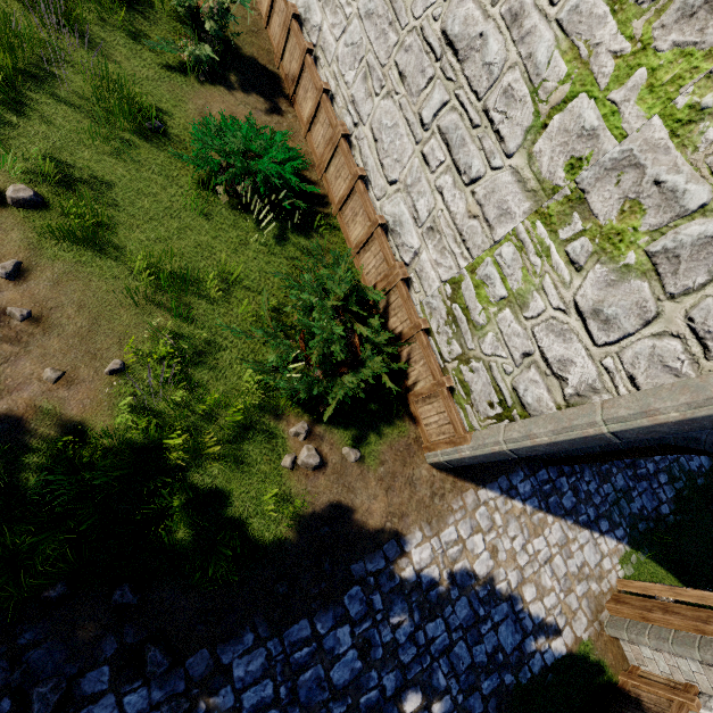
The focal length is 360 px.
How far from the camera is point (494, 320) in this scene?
4.97 m

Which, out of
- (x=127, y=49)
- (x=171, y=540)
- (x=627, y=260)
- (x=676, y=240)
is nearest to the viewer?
(x=676, y=240)

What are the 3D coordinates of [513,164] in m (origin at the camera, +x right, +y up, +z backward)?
(1.89, 2.31, -4.38)

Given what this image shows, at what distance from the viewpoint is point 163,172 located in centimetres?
606

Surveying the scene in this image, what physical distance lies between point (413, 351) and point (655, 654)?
6.92 m

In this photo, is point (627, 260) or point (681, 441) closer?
point (627, 260)

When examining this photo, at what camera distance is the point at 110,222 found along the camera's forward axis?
5.10 m

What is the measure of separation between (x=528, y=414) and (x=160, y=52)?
29.6 ft

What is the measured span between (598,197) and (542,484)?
230 inches

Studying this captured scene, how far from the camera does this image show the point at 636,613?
6.61 metres

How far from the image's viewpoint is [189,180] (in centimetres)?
594

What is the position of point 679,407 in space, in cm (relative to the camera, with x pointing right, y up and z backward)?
(291, -46, -326)

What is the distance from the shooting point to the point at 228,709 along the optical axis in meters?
4.05

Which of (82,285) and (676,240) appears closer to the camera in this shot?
(676,240)

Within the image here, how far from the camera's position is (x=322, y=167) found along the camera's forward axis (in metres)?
7.45

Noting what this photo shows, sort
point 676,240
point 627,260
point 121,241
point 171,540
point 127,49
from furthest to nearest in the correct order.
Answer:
point 127,49, point 121,241, point 171,540, point 627,260, point 676,240

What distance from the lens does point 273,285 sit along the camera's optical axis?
6.24 metres

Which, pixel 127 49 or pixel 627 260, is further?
pixel 127 49

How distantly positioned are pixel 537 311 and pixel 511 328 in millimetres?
423

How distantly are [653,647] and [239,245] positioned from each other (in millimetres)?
10165

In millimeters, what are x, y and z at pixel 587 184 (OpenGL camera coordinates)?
(2375, 1763, -3743)

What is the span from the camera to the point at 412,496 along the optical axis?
601 cm

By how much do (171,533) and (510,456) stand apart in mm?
4478
